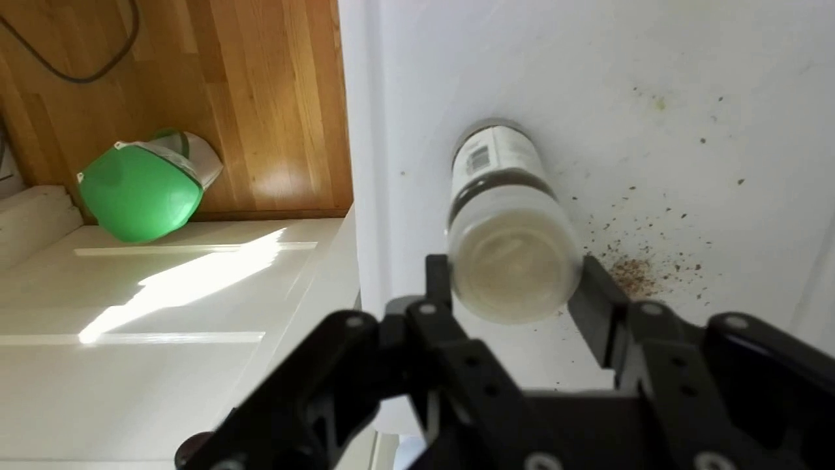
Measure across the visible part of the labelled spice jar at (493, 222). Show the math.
Physical size ≈ 3.9 cm
Edge pixels: (448, 229), (564, 212)
Size in the image = sqrt((564 - 448)^2 + (229 - 212)^2) = 117 px
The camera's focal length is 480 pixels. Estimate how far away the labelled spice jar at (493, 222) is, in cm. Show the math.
Depth = focal length * physical size / size in the image = 480 * 3.9 / 117 = 16.0 cm
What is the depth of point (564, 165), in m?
0.258
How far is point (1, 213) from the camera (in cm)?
124.9
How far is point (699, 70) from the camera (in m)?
0.233
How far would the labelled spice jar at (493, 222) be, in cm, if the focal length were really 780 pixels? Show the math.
Depth = focal length * physical size / size in the image = 780 * 3.9 / 117 = 26.0 cm
